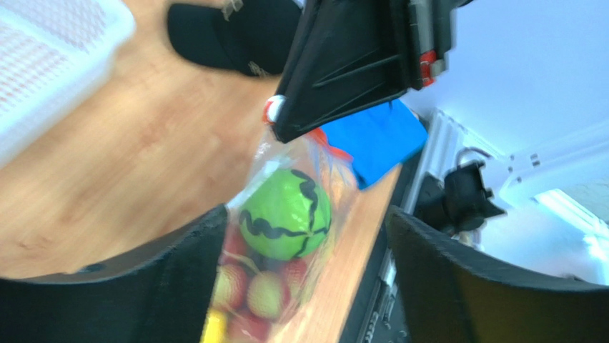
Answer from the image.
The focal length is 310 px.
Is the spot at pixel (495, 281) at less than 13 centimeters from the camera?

Yep.

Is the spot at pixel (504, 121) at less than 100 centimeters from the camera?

Yep.

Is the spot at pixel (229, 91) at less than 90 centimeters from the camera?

Yep.

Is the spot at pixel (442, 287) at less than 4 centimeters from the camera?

Nope.

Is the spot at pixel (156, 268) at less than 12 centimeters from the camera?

Yep.

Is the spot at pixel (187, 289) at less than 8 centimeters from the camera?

Nope.

